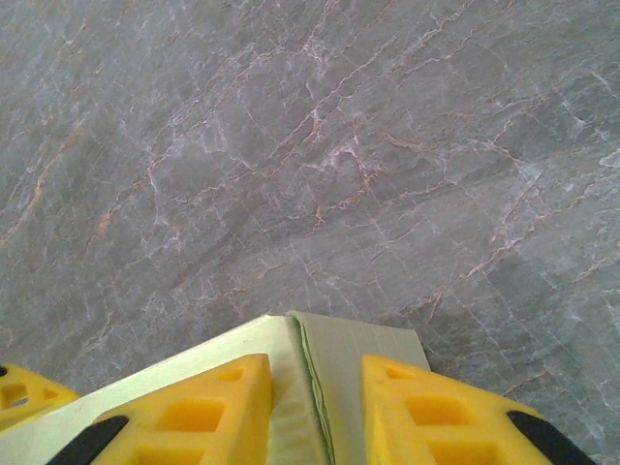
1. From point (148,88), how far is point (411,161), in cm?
I get 22.2 cm.
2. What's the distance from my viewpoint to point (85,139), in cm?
I'd say 32.7 cm.
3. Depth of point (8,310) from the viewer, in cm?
Looks like 35.0 cm.
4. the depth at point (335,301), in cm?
It's about 19.8 cm away.
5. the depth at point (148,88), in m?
That's 0.296 m.
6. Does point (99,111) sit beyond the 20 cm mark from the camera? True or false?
True.
